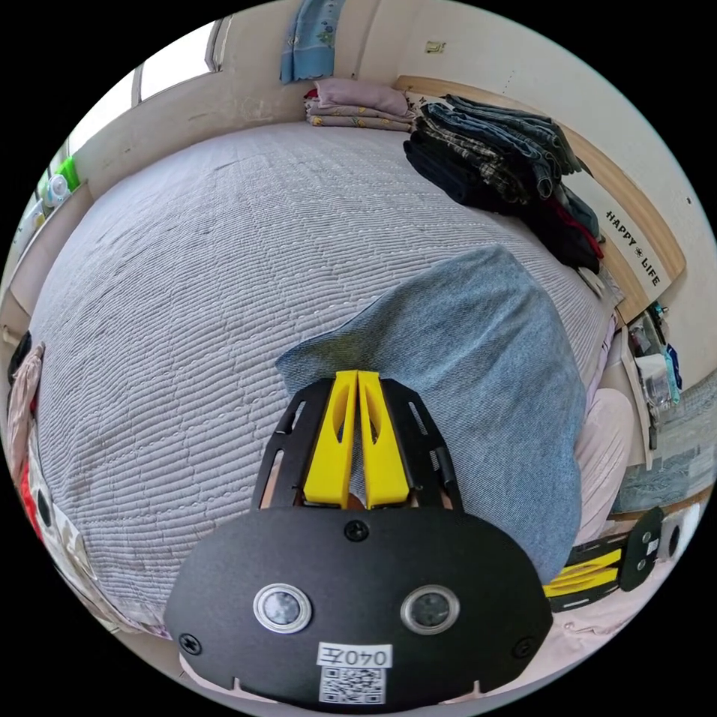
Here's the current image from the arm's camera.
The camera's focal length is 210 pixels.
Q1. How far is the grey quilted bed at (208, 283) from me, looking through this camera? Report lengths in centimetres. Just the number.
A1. 22.8

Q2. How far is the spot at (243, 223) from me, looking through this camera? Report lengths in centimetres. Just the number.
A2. 28.8

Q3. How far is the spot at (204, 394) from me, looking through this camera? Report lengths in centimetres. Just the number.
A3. 17.1

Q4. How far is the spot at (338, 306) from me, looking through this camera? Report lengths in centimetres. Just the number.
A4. 23.0

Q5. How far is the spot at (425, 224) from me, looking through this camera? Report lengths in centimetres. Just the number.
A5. 35.0

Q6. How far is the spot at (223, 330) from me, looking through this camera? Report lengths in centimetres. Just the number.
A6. 20.1

